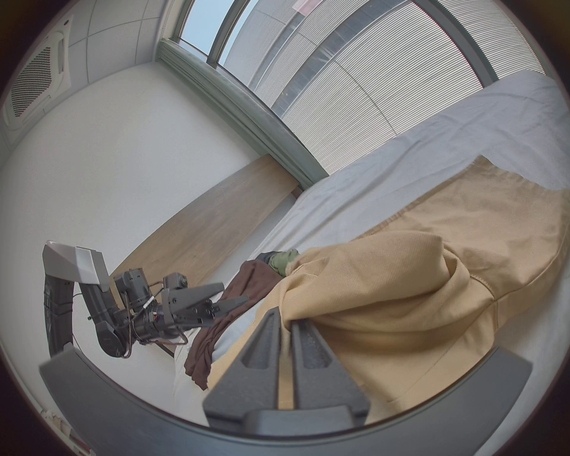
Q: Please tell me the depth of point (265, 180) as seen from the camera. Report lengths in meters.
A: 1.172
Q: Please tell me the depth of point (207, 221) as seen from the camera. Report lengths in meters.
A: 0.853
Q: Please tell me the depth of point (261, 187) as seen from the camera. Report lengths in meters.
A: 1.140
Q: Please tell me the depth of point (396, 185) as seen from the camera. Report lengths in meters.
A: 0.337
Q: Please tell me the depth of point (153, 218) as seen from the camera. Report lengths in meters.
A: 0.715
Q: Please tell me the depth of point (156, 261) as seen from the camera. Report lengths in meters.
A: 0.641
Q: Point (286, 164) is how far from the camera (meters)?
A: 1.229
